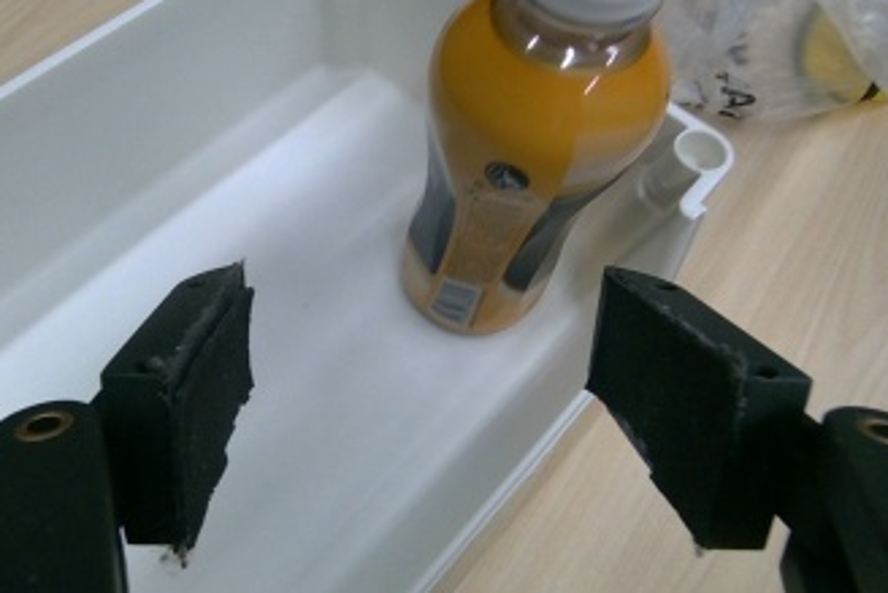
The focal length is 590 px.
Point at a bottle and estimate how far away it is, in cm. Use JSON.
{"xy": [548, 82], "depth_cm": 13.0}
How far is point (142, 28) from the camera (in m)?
0.22
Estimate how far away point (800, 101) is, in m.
0.28
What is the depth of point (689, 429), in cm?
7.7
